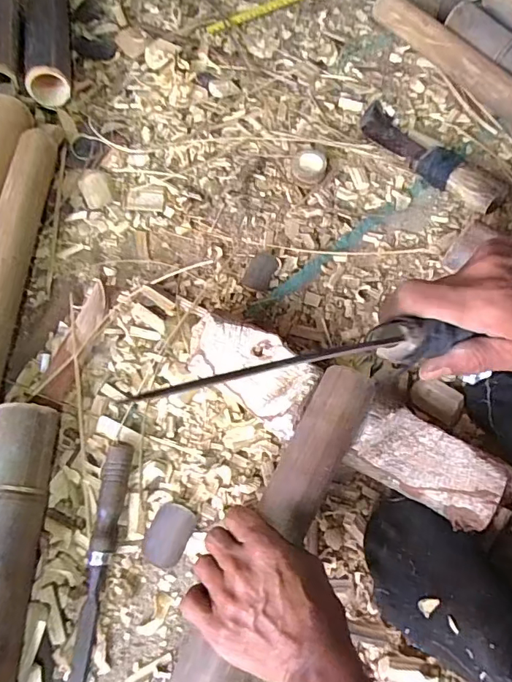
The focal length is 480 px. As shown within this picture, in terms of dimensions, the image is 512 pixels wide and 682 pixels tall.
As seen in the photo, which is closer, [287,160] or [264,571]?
[264,571]

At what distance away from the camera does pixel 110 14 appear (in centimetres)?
76.4

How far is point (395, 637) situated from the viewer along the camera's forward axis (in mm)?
434

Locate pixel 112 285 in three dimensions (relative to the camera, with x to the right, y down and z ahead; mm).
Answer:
(-172, -67, 586)

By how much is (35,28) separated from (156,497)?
0.661m

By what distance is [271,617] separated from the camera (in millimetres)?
353

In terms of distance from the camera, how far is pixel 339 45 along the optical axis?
73.8 centimetres

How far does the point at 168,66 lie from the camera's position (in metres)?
0.707

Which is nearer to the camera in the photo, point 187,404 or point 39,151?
point 187,404

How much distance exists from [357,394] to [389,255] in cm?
23.9

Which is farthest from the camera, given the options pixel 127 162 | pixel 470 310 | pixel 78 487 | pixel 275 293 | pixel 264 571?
pixel 127 162

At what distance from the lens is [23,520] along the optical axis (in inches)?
17.12

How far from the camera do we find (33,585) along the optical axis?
0.443m

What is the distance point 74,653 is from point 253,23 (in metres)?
0.860

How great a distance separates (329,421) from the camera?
0.429 m

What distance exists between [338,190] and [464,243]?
0.186 meters

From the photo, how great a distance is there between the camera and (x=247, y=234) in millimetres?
617

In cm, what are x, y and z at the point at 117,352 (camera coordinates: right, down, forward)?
(-15.5, 1.3, 54.9)

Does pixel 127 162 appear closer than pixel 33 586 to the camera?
No

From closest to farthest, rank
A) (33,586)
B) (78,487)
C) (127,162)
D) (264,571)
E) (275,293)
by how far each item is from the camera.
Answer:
(264,571) < (33,586) < (78,487) < (275,293) < (127,162)

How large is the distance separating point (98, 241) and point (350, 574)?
47.4 centimetres

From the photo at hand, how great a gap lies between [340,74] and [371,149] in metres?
0.151

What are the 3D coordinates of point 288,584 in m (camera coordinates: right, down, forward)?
(0.024, 0.183, 0.360)
